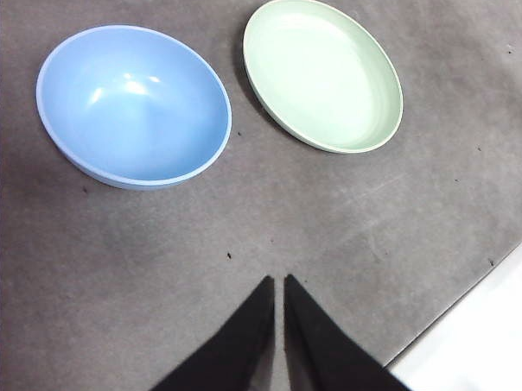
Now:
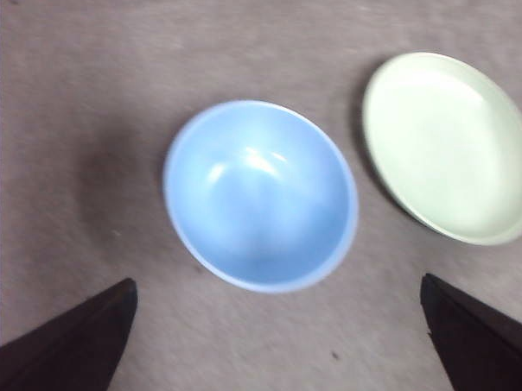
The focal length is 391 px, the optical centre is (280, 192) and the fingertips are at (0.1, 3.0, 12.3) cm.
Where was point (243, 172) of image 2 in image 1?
[122, 95]
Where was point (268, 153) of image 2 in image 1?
[147, 78]
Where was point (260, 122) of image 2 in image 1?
[135, 47]
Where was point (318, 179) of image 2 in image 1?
[198, 99]
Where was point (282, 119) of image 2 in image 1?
[157, 43]
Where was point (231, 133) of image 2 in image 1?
[105, 57]
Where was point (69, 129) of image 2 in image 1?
out of view
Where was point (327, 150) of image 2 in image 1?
[202, 70]
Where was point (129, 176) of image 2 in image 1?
[6, 108]
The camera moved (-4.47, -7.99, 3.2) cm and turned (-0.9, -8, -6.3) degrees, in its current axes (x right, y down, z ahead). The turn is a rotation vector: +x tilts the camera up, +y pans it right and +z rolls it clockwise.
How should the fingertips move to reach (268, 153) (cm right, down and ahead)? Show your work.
Match in image 1: (147, 78)
Lens distortion: small
Without the rotation = (147, 78) rotated by (0.9, 8, 6.3) degrees = (218, 65)
Disparity in y = 65 - 153 = -88 px
Pixels from centre = 65 - 192 = -127 px
Depth = (focal length * move down - pixels from centre * move ahead) / disparity = (391 * (-7.99) - (-127) * 3.2) / (-88) = (-3124.09 - (-406.4)) / (-88) = -2717.69 / (-88) = 30.9 cm
Right of the camera = (x - centre x) * depth / focal length = (268 - 280) * 30.9 / 391 = -0.9 cm
Down from the camera = (y - centre y) * depth / focal length = (153 - 192) * 30.9 / 391 = -3.1 cm
From the fingertips = (right, down, depth) - fingertips = (-0.9, -3.1, 30.9) - (0.1, 3.0, 12.3) = (-1.0, -6.1, 18.6) cm
Is that point where the fingertips would close? no
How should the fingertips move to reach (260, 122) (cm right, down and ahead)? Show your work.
Match in image 1: (135, 47)
Lens distortion: small
Without the rotation = (135, 47) rotated by (0.9, 8, 6.3) degrees = (210, 34)
Disparity in y = 34 - 122 = -88 px
Pixels from centre = 34 - 192 = -158 px
Depth = (focal length * move down - pixels from centre * move ahead) / disparity = (391 * (-7.99) - (-158) * 3.2) / (-88) = (-3124.09 - (-505.6)) / (-88) = -2618.49 / (-88) = 29.8 cm
Right of the camera = (x - centre x) * depth / focal length = (260 - 280) * 29.8 / 391 = -1.5 cm
Down from the camera = (y - centre y) * depth / focal length = (122 - 192) * 29.8 / 391 = -5.3 cm
From the fingertips = (right, down, depth) - fingertips = (-1.5, -5.3, 29.8) - (0.1, 3.0, 12.3) = (-1.6, -8.3, 17.5) cm
Is that point where the fingertips would close? no
